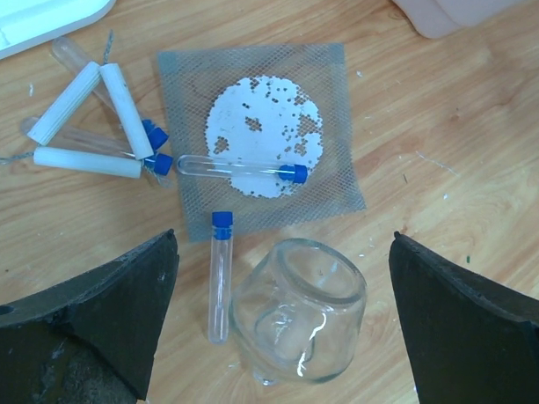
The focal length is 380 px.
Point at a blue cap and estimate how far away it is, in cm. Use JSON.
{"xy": [300, 170], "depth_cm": 25.8}
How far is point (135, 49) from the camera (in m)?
0.240
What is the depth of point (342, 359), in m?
0.204
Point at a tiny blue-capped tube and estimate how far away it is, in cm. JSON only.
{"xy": [222, 241], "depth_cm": 24.1}
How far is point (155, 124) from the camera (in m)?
0.239
